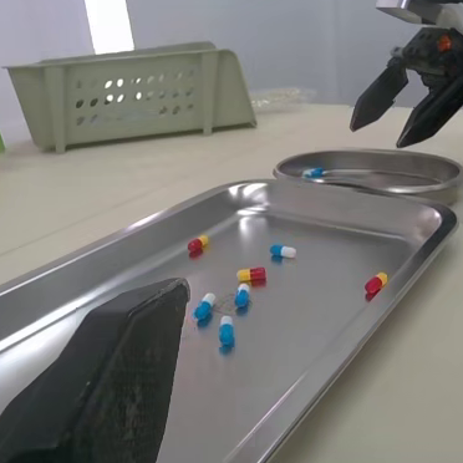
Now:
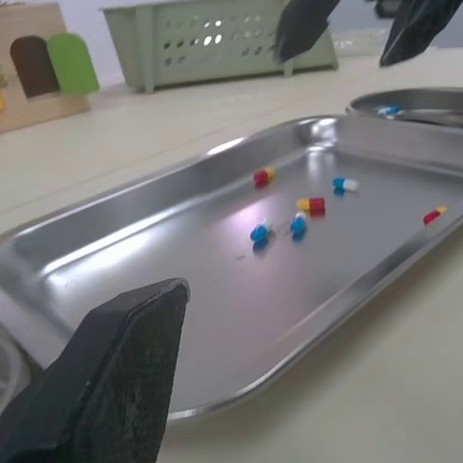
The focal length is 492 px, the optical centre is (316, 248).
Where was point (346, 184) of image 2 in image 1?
[284, 251]
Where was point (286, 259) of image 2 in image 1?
[235, 338]
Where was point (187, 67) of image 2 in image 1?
[101, 126]
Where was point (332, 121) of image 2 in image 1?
[262, 185]
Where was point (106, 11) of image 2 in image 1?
[11, 69]
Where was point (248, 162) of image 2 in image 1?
[180, 231]
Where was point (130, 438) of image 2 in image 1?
on the gripper
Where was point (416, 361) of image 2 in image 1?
[381, 439]
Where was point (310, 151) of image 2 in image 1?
[242, 216]
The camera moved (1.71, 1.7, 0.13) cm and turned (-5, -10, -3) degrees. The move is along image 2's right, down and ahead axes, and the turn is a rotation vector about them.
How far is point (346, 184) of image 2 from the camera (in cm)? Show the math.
Match in image 1: (284, 251)
Lens distortion: small
With the camera's turn undone = (284, 251) rotated by (5, 10, 3) degrees = (371, 208)
Parallax in x = 371 − 346 = 25 px
Pixels from centre = 371 − 316 = 55 px
Depth = (focal length × move right − pixels from centre × move ahead) ÷ parallax = (492 × 1.71 − 55 × 0.13) ÷ 25 = (841.32 − 7.15) ÷ 25 = 834.17 ÷ 25 = 33.4 cm
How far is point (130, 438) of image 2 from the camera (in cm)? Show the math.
Match in image 1: it moves with the camera, so can't triangulate
Estimated depth ≈ 7.0 cm
